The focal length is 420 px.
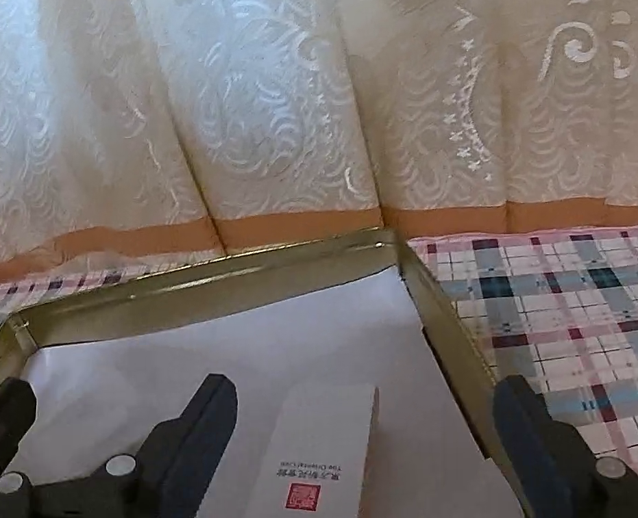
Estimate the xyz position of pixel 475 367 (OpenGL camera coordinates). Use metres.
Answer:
(0.061, -0.043, -0.154)

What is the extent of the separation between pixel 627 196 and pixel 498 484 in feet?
0.922

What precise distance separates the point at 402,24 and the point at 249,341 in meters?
0.233

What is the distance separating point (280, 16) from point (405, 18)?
8.5cm

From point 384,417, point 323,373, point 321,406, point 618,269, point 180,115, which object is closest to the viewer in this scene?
point 321,406

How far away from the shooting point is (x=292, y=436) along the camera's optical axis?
0.157 metres

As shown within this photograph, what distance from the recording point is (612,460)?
62 millimetres

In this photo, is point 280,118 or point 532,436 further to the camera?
point 280,118

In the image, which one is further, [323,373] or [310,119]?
[310,119]

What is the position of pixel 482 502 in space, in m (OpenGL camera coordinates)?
(0.062, -0.096, -0.136)

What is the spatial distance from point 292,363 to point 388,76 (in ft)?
0.672

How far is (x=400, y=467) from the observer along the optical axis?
0.536 ft

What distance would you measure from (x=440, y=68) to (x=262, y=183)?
0.539ft

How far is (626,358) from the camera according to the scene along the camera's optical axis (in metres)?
0.185

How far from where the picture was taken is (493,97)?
26.7 centimetres

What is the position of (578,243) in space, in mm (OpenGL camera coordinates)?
(205, 14, -289)

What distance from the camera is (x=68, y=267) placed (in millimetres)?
414

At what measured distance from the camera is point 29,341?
25.9 cm

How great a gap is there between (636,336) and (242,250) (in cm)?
31.6

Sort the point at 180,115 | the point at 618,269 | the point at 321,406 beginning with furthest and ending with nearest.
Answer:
the point at 180,115, the point at 618,269, the point at 321,406

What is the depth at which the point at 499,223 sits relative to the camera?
1.049ft

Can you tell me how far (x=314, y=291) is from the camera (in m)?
0.274

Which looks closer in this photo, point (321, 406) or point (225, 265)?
point (321, 406)
